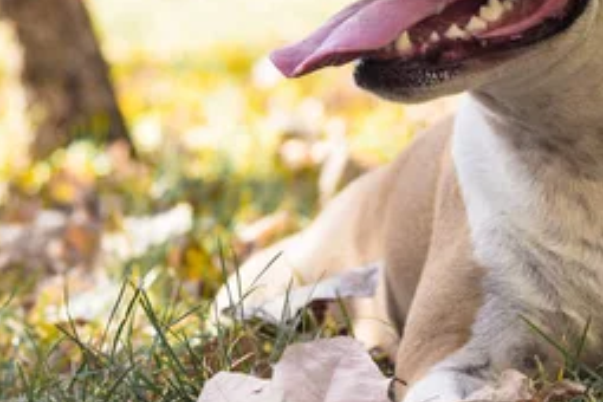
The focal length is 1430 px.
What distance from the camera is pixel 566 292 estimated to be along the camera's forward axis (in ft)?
9.58

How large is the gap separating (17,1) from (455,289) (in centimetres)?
360

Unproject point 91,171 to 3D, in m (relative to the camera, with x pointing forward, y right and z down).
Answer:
(5.73, -0.84, -0.12)

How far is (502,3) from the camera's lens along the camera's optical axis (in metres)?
2.77

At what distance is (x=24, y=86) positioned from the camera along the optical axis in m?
6.30

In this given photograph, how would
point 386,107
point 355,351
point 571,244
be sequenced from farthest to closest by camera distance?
point 386,107 → point 571,244 → point 355,351

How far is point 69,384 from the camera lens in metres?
2.61

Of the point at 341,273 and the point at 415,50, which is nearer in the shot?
the point at 415,50

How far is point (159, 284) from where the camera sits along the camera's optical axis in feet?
12.4

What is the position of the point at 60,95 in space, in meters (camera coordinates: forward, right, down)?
(6.25, -1.05, -0.46)

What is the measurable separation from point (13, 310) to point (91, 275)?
583 mm

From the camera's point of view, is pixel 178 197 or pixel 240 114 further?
pixel 240 114

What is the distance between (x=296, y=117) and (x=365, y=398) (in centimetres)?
476

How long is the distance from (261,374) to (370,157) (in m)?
2.88

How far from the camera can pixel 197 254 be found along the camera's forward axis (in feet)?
13.2

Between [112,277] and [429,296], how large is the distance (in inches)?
45.8

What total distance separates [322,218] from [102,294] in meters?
0.68

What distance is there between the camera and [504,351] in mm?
2907

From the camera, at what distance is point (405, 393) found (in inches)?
112

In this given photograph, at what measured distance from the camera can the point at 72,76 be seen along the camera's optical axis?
6.23 metres

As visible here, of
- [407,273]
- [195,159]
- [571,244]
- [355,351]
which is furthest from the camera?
[195,159]

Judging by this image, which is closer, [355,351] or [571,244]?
[355,351]

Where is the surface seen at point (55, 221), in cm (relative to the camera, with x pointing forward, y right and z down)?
(481, -82, 7)
